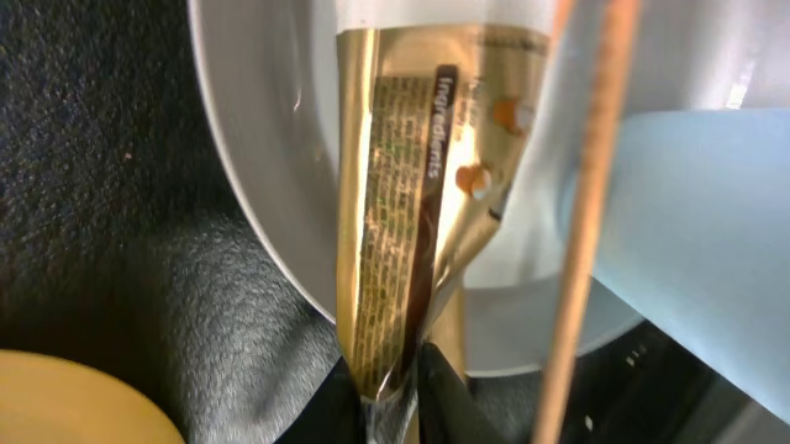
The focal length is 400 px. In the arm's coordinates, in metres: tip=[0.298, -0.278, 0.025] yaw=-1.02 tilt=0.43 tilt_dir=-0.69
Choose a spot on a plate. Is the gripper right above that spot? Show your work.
Plate: pixel (273, 185)
Where the gripper would land: (353, 305)
Gap right in the image ≈ -0.022 m
Gap up in the image ≈ 0.041 m
Image right, in the arm's axes = (cos(yaw), sin(yaw)) = (cos(-1.02), sin(-1.02)) = (0.523, -0.852)
Image up, in the arm's axes = (-sin(yaw), cos(yaw)) = (0.852, 0.523)
Move = gap right · image right + gap up · image up = -0.022 · (0.523, -0.852) + 0.041 · (0.852, 0.523) = (0.023, 0.040) m
Target = tip + move = (0.298, -0.278) + (0.023, 0.040) = (0.321, -0.238) m
Length of the move = √(0.023² + 0.040²) = 0.046 m
Lined up (within 0.02 m)? 0.046 ≥ 0.02, so no
